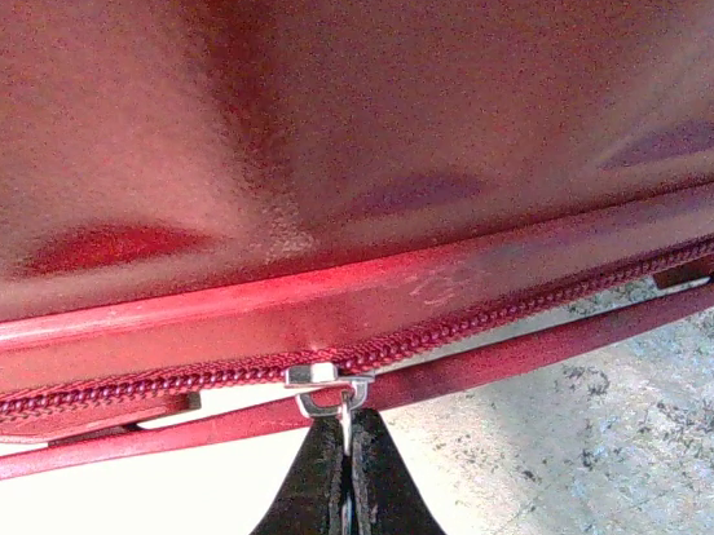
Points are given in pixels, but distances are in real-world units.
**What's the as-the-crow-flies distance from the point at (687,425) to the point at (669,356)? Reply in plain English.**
Measured point to point, the point at (687,425) and the point at (669,356) are 1 inch apart.

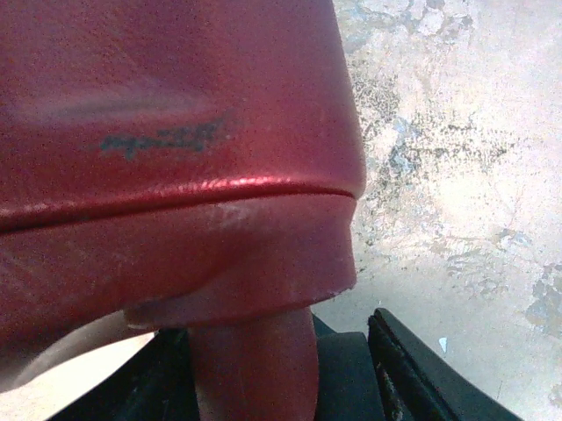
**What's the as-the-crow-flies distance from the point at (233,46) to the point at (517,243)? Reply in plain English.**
Measured point to point, the point at (233,46) and the point at (517,243) are 16 inches apart.

